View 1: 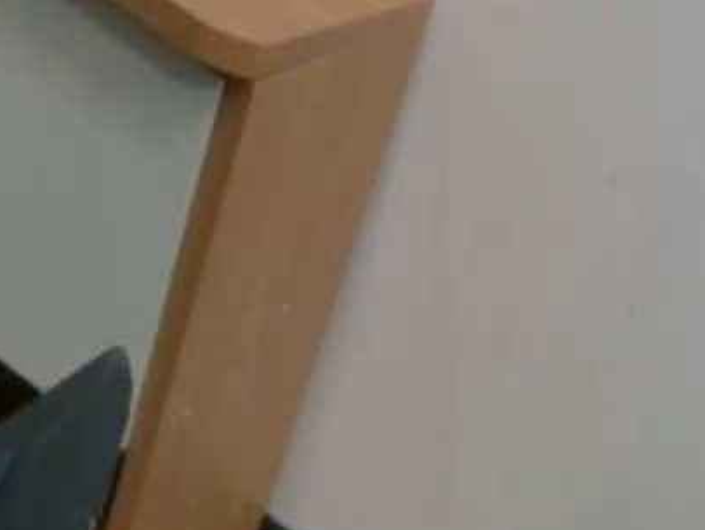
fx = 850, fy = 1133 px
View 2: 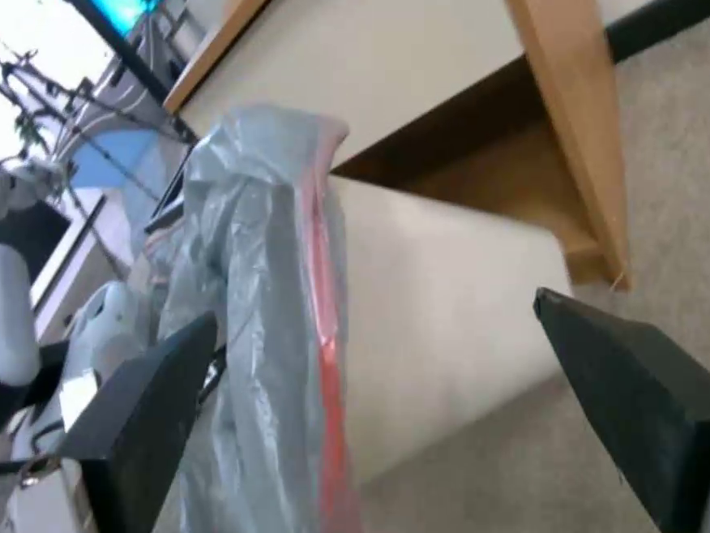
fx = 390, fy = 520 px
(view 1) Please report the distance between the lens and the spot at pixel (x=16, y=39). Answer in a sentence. The camera is 389 mm from the spot at pixel (x=16, y=39).
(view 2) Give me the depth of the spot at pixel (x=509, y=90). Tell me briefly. Somewhere near 683 mm.
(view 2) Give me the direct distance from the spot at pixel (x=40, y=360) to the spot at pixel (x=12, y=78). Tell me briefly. ~1573 mm
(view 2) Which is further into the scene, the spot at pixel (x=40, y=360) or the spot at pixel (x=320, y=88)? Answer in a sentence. The spot at pixel (x=40, y=360) is deeper.
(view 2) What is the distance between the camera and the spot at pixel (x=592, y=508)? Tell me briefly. Depth: 401 mm.
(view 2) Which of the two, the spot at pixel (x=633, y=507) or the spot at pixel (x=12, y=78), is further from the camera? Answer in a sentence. The spot at pixel (x=12, y=78) is further away.
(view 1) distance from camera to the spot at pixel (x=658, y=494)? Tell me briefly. Maybe 692 mm.
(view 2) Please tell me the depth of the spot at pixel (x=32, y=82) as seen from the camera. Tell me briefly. About 2131 mm from the camera.
